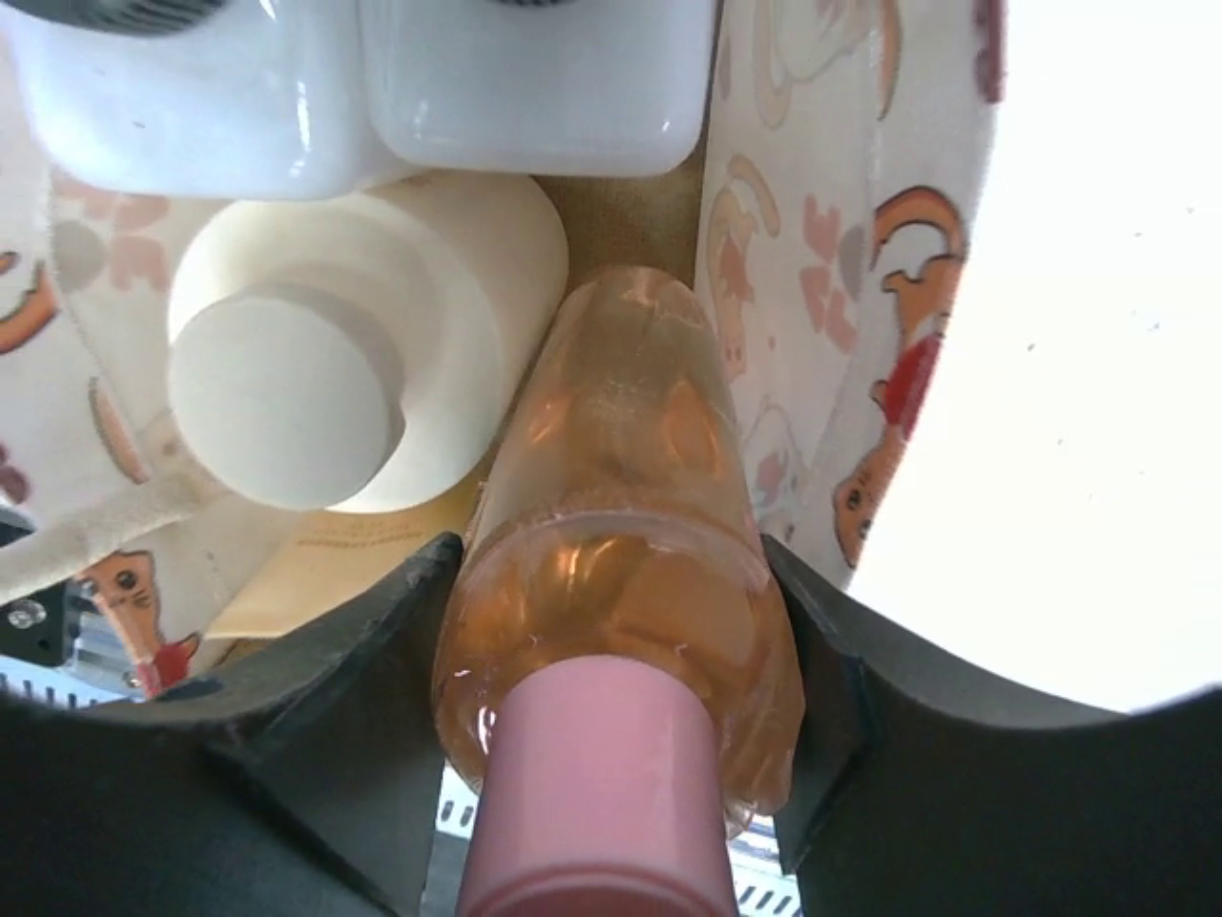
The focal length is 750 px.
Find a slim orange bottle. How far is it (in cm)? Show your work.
Position in the image: (621, 518)
Opposite edges: (452, 592), (777, 589)
Apparent span = √((777 − 452)² + (592 − 589)²) = 325 px
Real span ≈ 4.8 cm
Distance = focal length × real span ÷ apparent span = 750 × 4.8 ÷ 325 = 11.1 cm
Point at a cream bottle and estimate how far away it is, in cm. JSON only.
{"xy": [327, 344], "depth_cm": 12.2}
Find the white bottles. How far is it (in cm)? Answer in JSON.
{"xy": [174, 98], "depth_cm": 9.7}
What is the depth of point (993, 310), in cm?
26.4
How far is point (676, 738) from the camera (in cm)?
8.4
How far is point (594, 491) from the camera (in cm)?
11.4
